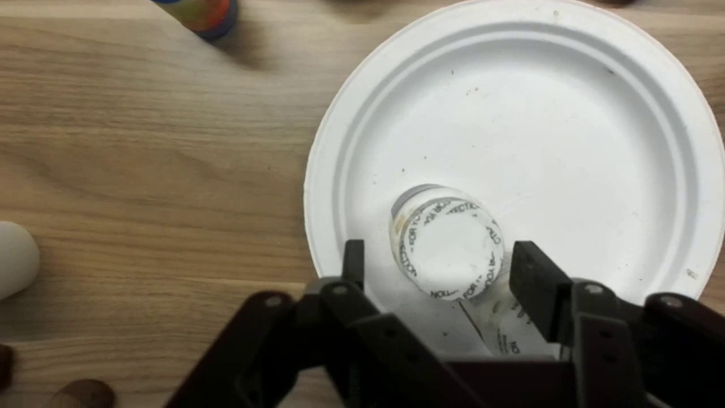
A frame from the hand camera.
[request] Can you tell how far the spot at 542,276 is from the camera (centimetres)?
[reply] ~13.8 cm
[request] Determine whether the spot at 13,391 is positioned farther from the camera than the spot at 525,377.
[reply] yes
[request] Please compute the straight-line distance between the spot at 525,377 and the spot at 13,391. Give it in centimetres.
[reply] ~32.6 cm
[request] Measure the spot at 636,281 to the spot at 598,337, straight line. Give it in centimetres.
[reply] ~17.2 cm
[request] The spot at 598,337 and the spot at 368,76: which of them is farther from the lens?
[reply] the spot at 368,76
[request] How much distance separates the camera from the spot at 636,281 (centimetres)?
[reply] ~23.3 cm
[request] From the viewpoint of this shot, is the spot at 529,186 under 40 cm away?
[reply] yes
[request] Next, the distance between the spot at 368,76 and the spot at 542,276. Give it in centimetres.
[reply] ~13.7 cm
